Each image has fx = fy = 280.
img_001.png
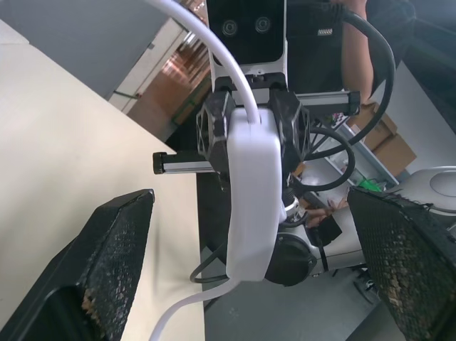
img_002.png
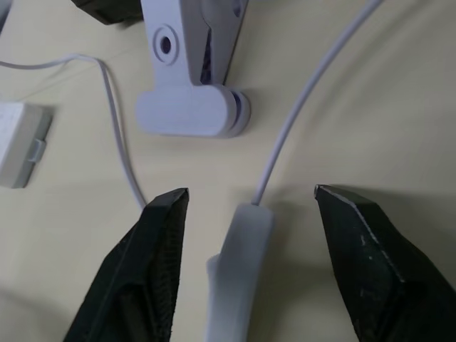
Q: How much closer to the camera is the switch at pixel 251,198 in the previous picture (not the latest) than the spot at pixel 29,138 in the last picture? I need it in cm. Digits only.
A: 19
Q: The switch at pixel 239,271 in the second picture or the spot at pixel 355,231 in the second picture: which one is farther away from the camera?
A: switch at pixel 239,271 in the second picture
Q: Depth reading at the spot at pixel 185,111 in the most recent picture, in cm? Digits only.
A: 15
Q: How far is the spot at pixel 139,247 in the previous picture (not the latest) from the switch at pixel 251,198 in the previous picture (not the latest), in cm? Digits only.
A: 4
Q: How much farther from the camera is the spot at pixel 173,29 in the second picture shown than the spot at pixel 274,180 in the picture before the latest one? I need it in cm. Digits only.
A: 6
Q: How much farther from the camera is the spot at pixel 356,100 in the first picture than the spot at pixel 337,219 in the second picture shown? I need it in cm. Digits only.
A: 6
